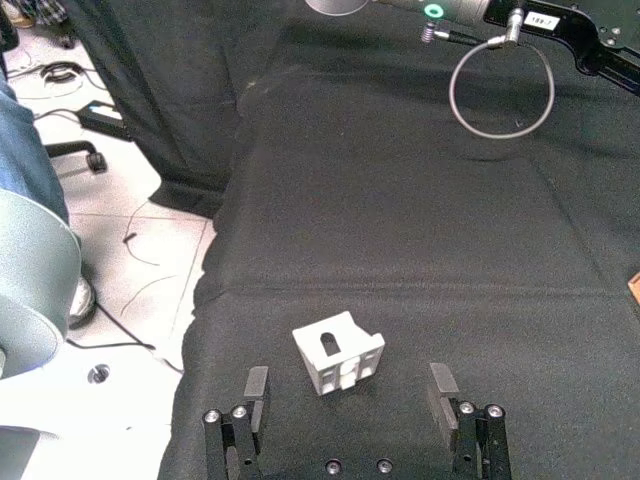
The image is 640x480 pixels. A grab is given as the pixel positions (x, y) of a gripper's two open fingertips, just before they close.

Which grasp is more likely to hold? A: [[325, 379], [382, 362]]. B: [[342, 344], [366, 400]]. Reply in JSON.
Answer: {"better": "B", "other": "finger_hits_object"}

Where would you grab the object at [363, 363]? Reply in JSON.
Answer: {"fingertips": [[335, 350], [357, 401]]}

